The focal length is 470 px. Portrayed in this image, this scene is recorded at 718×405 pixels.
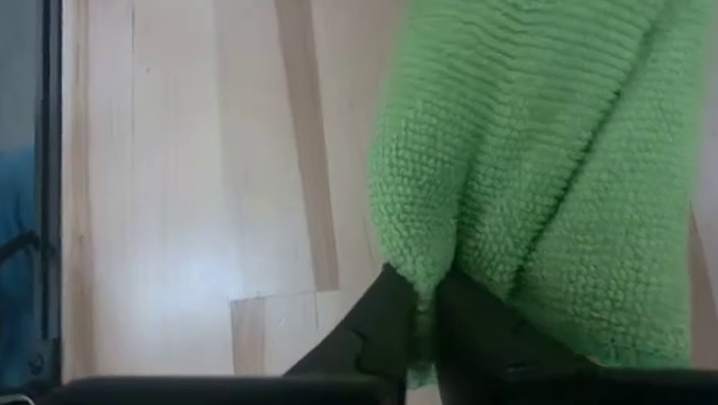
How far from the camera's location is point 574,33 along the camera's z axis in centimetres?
9.9

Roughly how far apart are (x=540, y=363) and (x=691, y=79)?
0.074m

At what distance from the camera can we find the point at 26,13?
24.5 cm

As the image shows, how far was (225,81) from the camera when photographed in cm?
17.0

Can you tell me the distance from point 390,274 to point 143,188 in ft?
0.426

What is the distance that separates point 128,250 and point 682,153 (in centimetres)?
18.5

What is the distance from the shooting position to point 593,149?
10.0 cm

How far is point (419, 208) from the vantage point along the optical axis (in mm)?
102

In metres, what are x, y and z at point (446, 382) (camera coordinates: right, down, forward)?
(0.018, 0.036, 0.094)

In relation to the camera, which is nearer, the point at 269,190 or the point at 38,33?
the point at 269,190

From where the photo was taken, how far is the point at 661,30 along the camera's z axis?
9.7 cm

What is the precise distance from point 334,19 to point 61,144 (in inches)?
5.95

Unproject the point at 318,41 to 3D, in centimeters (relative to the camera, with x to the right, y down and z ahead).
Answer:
(-1.3, -5.2, 15.1)

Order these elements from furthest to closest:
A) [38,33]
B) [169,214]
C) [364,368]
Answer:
1. [38,33]
2. [169,214]
3. [364,368]

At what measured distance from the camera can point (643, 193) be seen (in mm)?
94

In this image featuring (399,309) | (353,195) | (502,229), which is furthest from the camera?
(353,195)

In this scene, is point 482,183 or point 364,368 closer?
point 364,368

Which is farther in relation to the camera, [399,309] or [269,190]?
[269,190]

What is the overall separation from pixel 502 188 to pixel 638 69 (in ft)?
0.123

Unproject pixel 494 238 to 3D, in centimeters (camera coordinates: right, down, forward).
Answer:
(3.0, 0.8, 10.3)

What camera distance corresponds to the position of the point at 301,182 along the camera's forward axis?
0.148 metres

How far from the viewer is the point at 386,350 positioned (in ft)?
0.219

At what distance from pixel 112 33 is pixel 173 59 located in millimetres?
46
